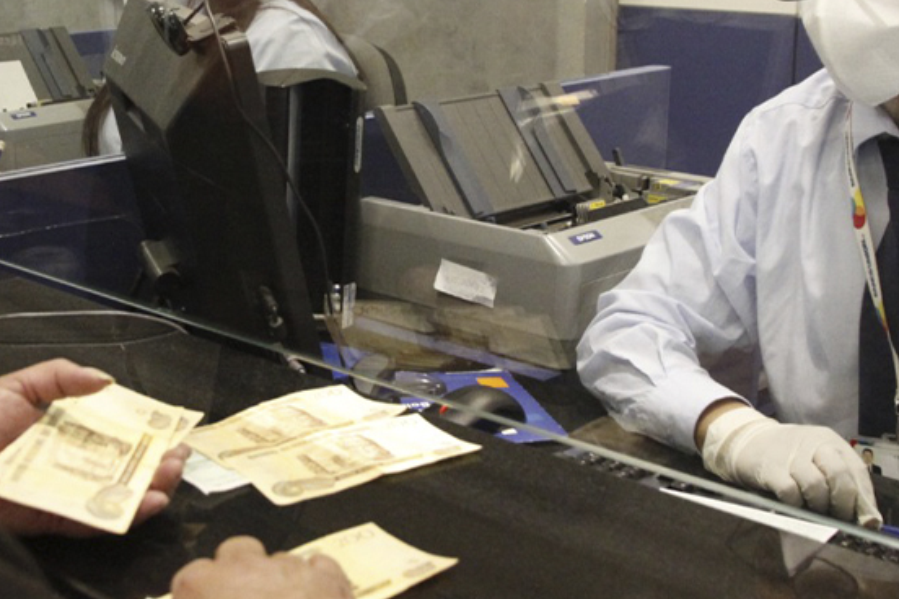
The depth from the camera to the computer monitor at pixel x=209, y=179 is 144 cm.
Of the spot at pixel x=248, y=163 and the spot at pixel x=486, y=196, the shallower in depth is the spot at pixel x=248, y=163.
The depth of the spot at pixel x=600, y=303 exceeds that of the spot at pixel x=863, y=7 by 42 cm.
